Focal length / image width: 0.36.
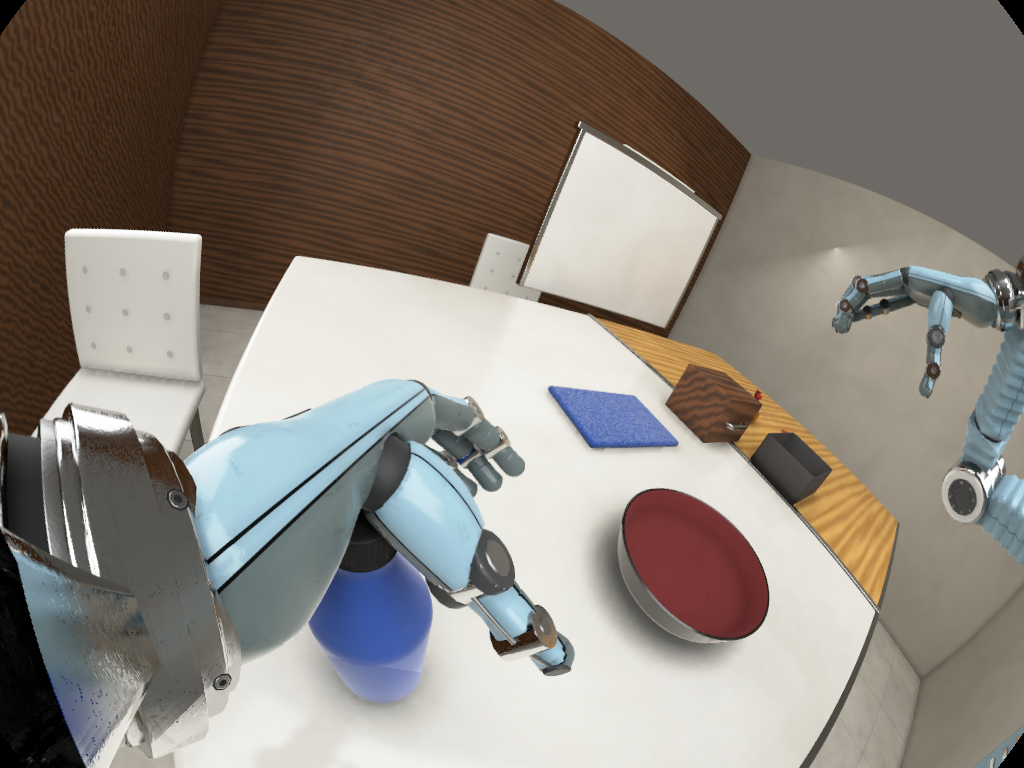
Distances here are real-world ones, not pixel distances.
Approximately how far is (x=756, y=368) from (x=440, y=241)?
2.631m

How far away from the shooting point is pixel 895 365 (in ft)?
5.177

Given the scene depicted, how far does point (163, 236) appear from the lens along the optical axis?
49.7cm

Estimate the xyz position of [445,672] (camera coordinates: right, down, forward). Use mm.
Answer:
(-55, 239, 242)

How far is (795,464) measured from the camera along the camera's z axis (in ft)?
2.337

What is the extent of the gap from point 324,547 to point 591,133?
1522 mm

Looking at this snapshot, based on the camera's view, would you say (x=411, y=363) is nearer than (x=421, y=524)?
No

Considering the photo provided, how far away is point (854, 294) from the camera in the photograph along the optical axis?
28.6 cm

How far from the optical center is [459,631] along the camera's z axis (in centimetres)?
28.1

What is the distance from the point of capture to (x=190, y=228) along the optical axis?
1.514 m

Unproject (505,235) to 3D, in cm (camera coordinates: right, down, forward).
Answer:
(-4.3, -99.4, 236.6)

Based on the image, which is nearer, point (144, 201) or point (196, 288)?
point (196, 288)

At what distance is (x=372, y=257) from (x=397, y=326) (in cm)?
164.7

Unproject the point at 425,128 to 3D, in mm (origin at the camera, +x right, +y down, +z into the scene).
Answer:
(-503, -1486, 1780)

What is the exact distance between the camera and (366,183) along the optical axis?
1.851 m

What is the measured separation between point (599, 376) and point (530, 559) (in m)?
0.615

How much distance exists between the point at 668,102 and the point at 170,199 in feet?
11.350

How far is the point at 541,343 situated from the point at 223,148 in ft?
7.014

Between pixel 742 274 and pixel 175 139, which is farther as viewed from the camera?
pixel 742 274

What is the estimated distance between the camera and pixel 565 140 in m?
2.093

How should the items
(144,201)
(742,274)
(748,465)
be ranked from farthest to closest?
(742,274)
(144,201)
(748,465)

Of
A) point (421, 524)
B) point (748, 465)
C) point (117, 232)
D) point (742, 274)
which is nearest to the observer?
point (421, 524)

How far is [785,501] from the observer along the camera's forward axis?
704 millimetres
